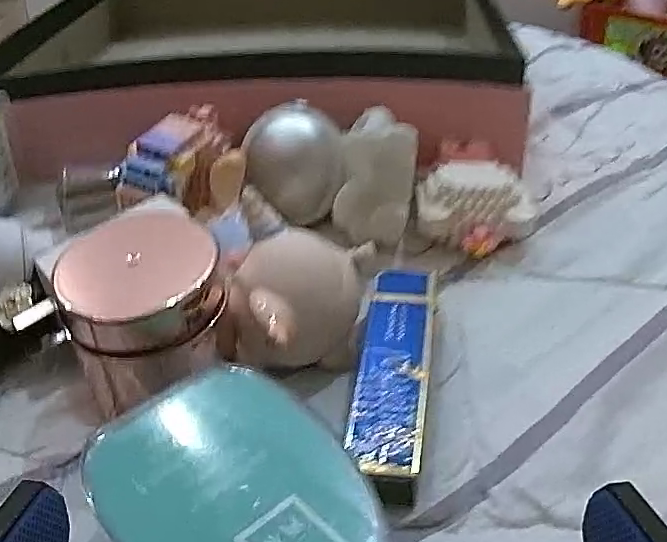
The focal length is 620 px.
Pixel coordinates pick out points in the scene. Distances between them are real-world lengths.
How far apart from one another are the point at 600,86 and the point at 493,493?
29.5cm

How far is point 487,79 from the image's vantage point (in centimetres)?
23.7

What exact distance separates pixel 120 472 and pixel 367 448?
0.204 ft

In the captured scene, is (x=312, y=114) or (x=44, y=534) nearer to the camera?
(x=44, y=534)

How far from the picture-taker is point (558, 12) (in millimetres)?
1324

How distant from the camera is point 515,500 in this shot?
0.146 meters

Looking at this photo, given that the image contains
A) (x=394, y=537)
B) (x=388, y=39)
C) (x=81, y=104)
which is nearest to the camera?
(x=394, y=537)

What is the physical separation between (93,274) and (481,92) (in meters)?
0.168

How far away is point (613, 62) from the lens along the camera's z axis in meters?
0.384

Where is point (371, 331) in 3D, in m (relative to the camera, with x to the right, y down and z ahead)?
(0.011, 0.017, 0.179)

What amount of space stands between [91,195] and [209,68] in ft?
0.246

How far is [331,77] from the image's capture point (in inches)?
9.52

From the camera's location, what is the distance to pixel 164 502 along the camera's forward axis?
11.2cm

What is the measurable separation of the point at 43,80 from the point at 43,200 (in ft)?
0.186

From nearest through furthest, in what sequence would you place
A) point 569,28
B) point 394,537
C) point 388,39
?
point 394,537 < point 388,39 < point 569,28

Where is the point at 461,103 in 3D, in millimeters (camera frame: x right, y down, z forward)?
(52, -69, 243)

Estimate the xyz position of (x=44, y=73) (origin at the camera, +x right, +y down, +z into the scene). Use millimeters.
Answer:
(-130, -92, 249)

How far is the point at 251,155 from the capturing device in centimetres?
23.2

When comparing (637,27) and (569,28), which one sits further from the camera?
(569,28)

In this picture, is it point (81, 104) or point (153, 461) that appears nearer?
point (153, 461)

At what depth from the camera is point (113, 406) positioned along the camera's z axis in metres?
0.159

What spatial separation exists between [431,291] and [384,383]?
4.0 centimetres

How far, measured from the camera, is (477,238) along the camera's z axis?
21.6cm
